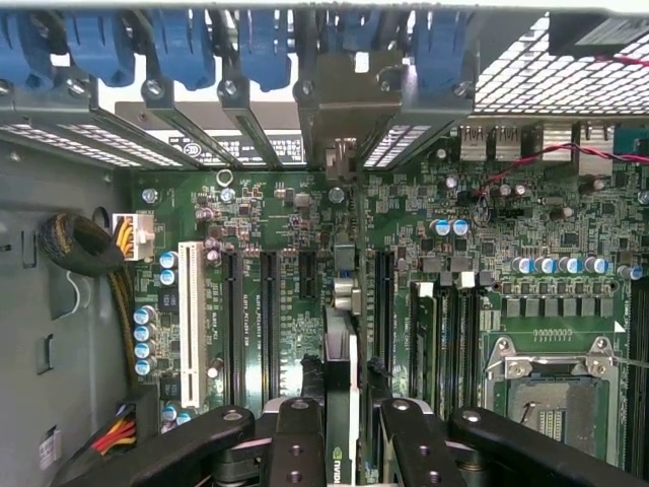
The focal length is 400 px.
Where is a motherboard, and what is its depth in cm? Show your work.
Location: (483, 293)
Edge pixels: (135, 264), (639, 306)
Apparent span = √((639 - 135)² + (306 - 264)²) = 506 px
True span ≈ 27.8 cm
Distance from the camera = focal length × true span / apparent span = 400 × 27.8 / 506 = 22.0 cm
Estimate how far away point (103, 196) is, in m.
0.199
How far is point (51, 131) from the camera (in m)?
0.126
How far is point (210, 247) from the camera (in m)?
0.211
